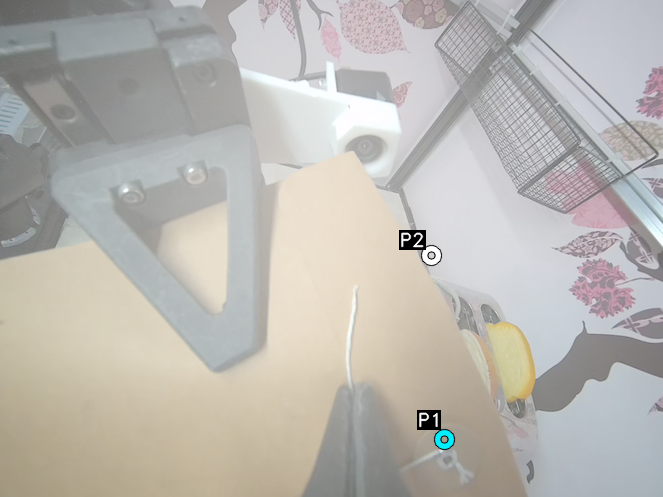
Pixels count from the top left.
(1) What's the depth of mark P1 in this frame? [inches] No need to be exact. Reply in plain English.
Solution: Approximately 4 inches.
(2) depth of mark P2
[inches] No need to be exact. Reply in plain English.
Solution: Roughly 31 inches.
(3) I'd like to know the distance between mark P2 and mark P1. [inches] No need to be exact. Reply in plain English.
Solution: It comes to 29 inches.
